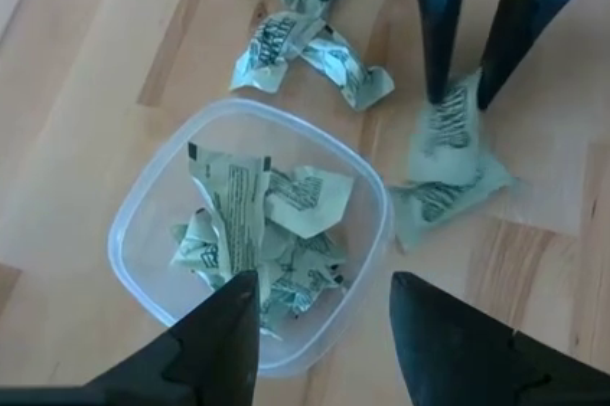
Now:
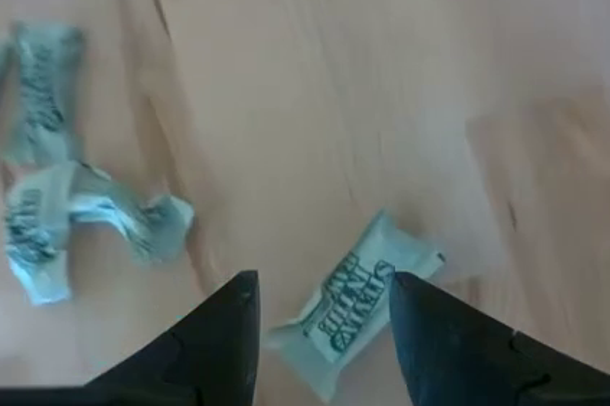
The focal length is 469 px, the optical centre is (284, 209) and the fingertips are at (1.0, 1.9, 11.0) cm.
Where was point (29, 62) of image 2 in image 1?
out of view
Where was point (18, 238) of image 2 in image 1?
[264, 39]
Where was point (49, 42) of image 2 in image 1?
out of view
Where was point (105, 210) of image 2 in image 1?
[329, 58]
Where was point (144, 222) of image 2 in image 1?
[362, 75]
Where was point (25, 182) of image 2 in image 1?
[286, 13]
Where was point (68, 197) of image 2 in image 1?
[312, 36]
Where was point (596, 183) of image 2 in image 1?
out of view
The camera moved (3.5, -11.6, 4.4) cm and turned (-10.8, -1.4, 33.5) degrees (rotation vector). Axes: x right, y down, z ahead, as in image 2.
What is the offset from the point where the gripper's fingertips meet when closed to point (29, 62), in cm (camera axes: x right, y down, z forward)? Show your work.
Same point in image 1: out of view, so can't triangulate
Estimated depth ≈ 17.7 cm
Right of the camera = (x - centre x) · depth / focal length = (29 - 284) · 17.7 / 469 = -9.6 cm
Down from the camera = (y - centre y) · depth / focal length = (62 - 209) · 17.7 / 469 = -5.5 cm
From the fingertips = (right, down, depth) - fingertips = (-9.6, -5.5, 17.7) - (1.0, 1.9, 11.0) = (-10.6, -7.4, 6.7) cm
Would the fingertips close on that exact spot? no
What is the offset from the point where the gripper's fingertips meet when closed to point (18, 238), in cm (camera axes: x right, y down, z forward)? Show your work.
Same point in image 1: (264, 39)
Lens distortion: small
Without the rotation = (264, 39) rotated by (10.8, 1.4, -33.5) degrees = (149, -23)
Disparity in y = -23 - 238 = -261 px
Pixels from centre = -23 - 209 = -232 px
Depth = (focal length · move down - pixels from centre · move ahead) / disparity = (469 · (-11.6) - (-232) · 4.4) / (-261) = (-5440.4 - (-1020.8)) / (-261) = -4419.6 / (-261) = 16.9 cm
Right of the camera = (x - centre x) · depth / focal length = (18 - 284) · 16.9 / 469 = -9.6 cm
Down from the camera = (y - centre y) · depth / focal length = (238 - 209) · 16.9 / 469 = 1.0 cm
From the fingertips = (right, down, depth) - fingertips = (-9.6, 1.0, 16.9) - (1.0, 1.9, 11.0) = (-10.6, -0.9, 5.9) cm
Would the fingertips close on that exact spot? no
